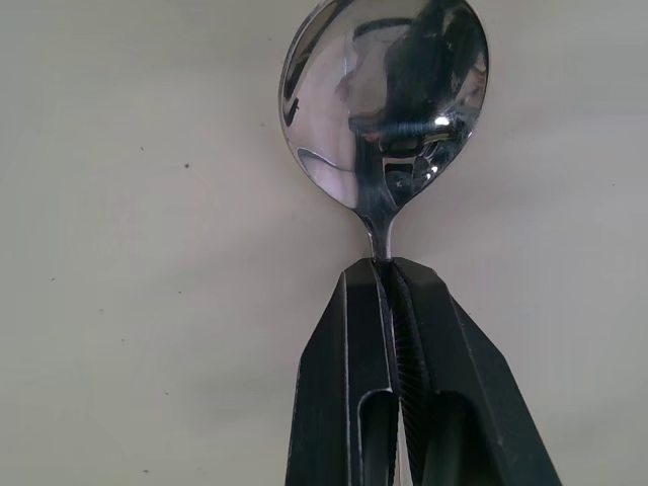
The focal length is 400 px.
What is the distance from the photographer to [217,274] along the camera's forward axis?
0.102 metres

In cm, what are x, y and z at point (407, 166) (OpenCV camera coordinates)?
(2.1, -1.8, 9.3)

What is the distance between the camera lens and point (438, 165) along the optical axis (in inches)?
3.72

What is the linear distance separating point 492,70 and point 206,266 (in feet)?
0.290

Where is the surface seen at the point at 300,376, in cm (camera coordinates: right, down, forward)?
(-0.3, 2.1, 6.3)

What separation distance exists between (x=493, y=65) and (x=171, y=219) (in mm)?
90

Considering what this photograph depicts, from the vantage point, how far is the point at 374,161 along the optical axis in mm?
92

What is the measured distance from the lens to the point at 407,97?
0.089 meters

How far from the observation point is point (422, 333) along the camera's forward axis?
0.066m

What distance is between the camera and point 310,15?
0.086 meters

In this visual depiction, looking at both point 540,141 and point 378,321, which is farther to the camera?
point 540,141

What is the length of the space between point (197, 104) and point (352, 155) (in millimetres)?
38

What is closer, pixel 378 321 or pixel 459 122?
pixel 378 321

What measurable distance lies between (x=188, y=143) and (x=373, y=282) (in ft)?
0.177

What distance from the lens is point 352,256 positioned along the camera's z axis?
0.106 meters

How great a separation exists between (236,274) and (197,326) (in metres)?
0.017

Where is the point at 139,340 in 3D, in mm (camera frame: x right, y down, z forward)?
(-47, 25, 103)

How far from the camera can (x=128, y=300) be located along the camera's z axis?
100mm

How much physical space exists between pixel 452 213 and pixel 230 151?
0.060 m

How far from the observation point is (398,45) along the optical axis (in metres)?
0.086
